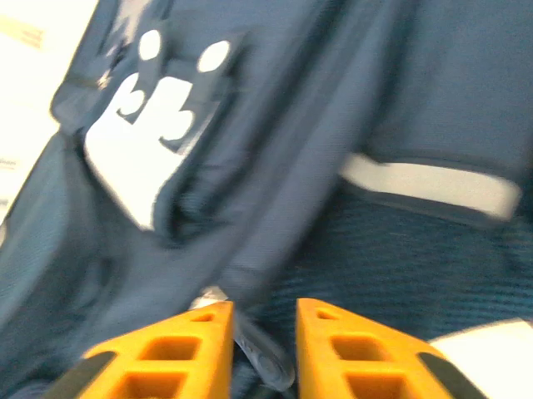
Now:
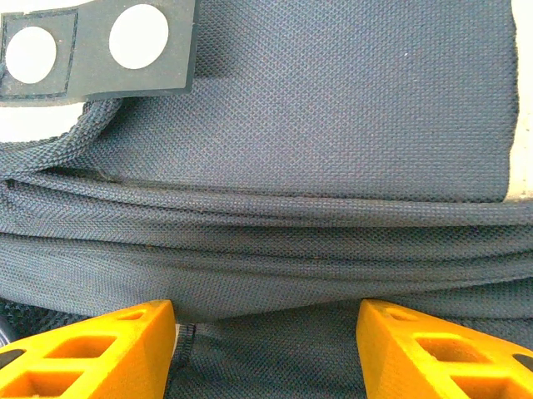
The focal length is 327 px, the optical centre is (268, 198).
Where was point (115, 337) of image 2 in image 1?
on the gripper
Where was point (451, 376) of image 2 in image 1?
on the gripper
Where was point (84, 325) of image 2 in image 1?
on the gripper
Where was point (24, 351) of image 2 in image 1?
on the gripper
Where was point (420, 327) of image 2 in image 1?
on the gripper
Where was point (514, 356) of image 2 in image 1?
on the gripper
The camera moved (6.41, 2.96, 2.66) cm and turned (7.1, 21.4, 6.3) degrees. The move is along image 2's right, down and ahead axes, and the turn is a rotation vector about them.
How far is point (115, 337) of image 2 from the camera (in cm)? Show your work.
Match in image 1: it moves with the camera, so can't triangulate
Depth by eye ≈ 7.1 cm
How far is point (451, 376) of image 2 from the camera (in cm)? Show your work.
Match in image 1: it moves with the camera, so can't triangulate
Depth by eye ≈ 5.8 cm
